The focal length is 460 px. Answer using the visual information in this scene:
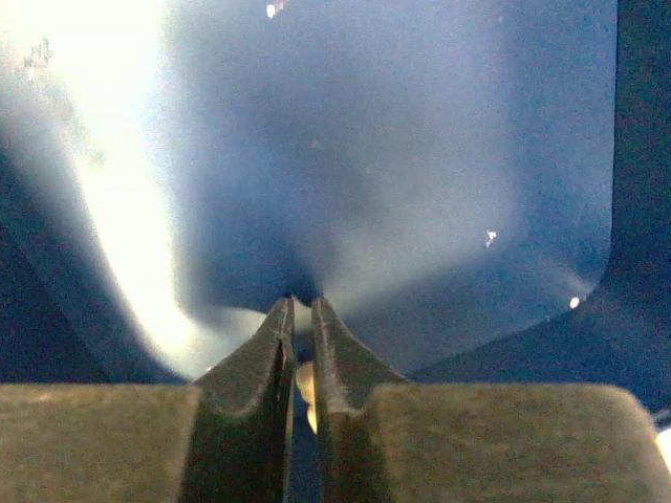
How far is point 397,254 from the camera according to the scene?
0.501 feet

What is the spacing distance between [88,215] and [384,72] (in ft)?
0.30

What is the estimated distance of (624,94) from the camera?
0.479 ft

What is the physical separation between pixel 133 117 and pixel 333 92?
2.12 inches

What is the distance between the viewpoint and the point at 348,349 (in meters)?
0.10

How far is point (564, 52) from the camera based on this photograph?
138 mm

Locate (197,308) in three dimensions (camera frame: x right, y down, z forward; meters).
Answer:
(-0.045, 0.018, 0.144)

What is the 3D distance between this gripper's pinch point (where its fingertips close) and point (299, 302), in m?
0.002

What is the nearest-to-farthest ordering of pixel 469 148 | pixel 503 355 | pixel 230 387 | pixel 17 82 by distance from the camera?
pixel 230 387
pixel 17 82
pixel 469 148
pixel 503 355

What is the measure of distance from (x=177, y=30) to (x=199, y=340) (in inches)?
3.66

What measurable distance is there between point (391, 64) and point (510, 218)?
67mm

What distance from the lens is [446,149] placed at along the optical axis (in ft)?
0.46

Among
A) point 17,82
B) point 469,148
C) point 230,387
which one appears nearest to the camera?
point 230,387

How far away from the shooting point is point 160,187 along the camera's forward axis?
125mm

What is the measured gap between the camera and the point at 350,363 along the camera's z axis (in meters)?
0.09

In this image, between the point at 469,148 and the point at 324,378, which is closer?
the point at 324,378

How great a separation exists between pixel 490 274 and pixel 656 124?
0.07m

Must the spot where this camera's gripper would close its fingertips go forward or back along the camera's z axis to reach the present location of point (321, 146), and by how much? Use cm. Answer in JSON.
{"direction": "back", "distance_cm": 1.8}

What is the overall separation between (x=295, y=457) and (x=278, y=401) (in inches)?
3.84

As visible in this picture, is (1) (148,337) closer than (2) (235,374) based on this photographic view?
No

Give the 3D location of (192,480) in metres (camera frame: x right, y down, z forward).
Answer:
(-0.011, 0.017, 0.033)

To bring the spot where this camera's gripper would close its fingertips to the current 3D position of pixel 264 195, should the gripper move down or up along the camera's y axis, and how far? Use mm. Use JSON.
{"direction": "up", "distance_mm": 34}

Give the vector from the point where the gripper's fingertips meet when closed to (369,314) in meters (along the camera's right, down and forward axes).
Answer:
(0.023, 0.005, 0.012)

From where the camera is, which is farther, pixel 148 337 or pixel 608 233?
pixel 608 233

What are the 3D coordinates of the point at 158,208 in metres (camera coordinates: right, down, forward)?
(-0.051, -0.012, 0.128)

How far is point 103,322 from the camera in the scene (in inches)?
5.36

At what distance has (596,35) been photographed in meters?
0.14
